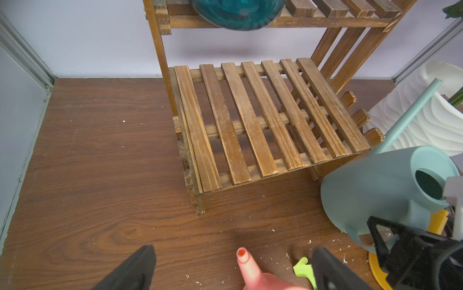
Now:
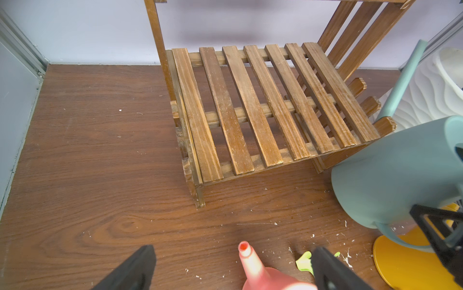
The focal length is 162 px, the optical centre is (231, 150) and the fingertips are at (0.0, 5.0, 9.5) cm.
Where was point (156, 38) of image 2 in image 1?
[161, 62]
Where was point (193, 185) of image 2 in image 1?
[193, 195]
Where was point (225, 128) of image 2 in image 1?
[223, 140]
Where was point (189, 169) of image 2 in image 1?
[191, 180]
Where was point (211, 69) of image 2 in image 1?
[210, 85]
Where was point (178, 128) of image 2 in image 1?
[180, 142]
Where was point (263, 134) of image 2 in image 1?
[259, 145]
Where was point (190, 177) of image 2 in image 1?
[191, 187]
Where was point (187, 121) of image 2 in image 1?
[188, 135]
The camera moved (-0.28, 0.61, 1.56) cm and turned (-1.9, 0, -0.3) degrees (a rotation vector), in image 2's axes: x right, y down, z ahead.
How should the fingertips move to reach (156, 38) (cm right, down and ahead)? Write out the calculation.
Match in image 1: (161, 62)
Lens distortion: small, but non-square pixels can throw off triangulation
Estimated depth ~ 15.4 cm
Right of the camera ~ -7.1 cm
Down from the camera ~ -10.0 cm
From the fingertips = (right, down, depth) - fingertips = (-7.1, -10.0, 15.4) - (0.0, 5.0, 9.5) = (-7.1, -15.0, 5.9) cm
Between the fingers? no
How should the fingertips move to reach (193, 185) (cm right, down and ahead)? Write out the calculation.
Match in image 1: (193, 195)
Lens distortion: small
Without the rotation = (193, 195) rotated by (1.9, 0, 0.3) degrees = (193, 189)
Parallax in y = 189 - 185 = 4 px, too small to triangulate
Estimated depth ~ 18.9 cm
Right of the camera ~ -4.5 cm
Down from the camera ~ 3.8 cm
From the fingertips = (right, down, depth) - fingertips = (-4.5, 3.8, 18.9) - (0.0, 5.0, 9.5) = (-4.5, -1.2, 9.4) cm
Between the fingers? no
